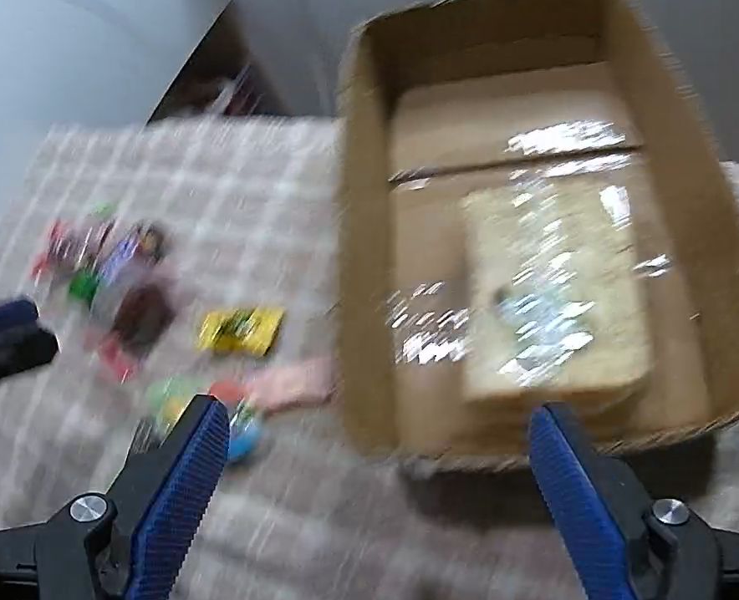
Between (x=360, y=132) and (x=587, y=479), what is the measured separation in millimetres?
230

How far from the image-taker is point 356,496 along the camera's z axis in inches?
9.44

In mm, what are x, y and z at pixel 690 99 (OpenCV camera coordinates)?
(155, -95, 199)

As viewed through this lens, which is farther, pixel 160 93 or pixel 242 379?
pixel 160 93

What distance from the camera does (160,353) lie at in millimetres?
308

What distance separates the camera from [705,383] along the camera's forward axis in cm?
20.0

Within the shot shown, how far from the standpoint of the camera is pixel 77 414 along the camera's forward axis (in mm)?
308

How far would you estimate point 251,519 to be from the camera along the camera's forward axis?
0.810 ft

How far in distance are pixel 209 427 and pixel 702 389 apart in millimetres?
213

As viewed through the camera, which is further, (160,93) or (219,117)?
(219,117)

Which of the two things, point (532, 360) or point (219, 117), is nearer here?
point (532, 360)

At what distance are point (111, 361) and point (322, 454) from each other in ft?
0.549

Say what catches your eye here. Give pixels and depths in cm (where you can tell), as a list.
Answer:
- cardboard box [727, 214]: 18.1 cm
- clear-wrapped cracker pack [556, 297]

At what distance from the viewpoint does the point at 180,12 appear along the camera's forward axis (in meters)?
0.640

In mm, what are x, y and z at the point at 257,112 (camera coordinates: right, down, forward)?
(-212, -352, 909)

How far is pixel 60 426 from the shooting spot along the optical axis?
1.009 ft

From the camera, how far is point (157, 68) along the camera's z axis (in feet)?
2.083

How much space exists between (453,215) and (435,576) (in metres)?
0.188
